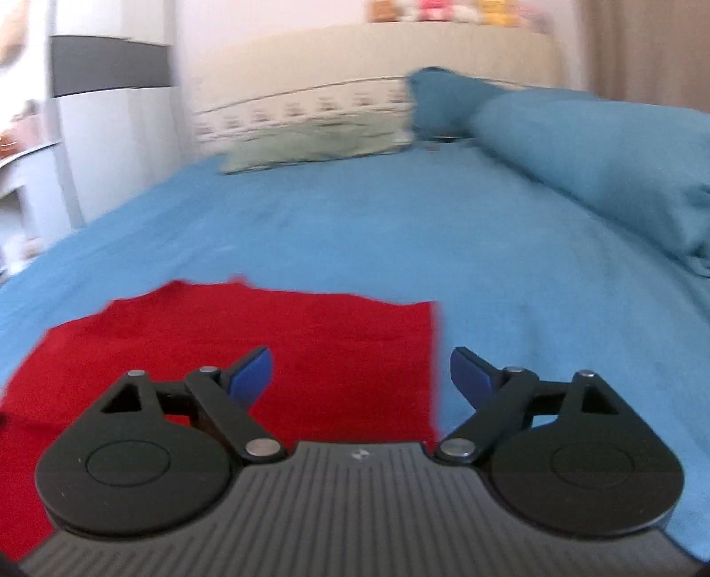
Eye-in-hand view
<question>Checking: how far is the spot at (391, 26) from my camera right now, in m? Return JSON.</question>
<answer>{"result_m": 1.132}</answer>
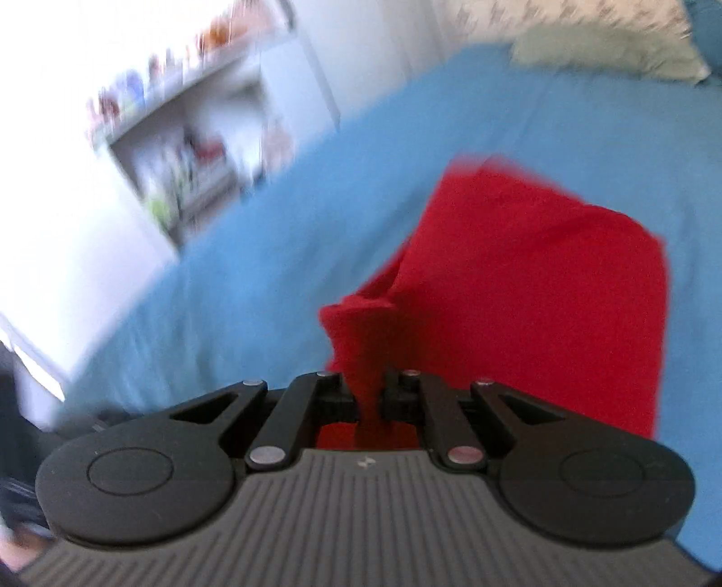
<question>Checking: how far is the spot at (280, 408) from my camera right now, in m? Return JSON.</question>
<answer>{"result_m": 0.075}</answer>
